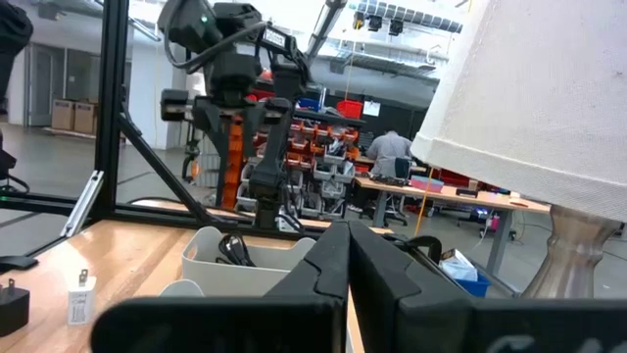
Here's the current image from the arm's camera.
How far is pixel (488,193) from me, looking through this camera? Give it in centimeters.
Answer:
279.8 centimeters
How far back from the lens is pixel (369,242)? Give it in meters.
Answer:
0.084 meters
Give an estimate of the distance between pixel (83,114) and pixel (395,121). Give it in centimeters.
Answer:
455.1 centimeters
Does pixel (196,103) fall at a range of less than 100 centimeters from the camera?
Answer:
yep
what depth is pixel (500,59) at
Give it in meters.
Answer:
0.169 meters
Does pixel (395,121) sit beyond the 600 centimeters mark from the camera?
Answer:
nope
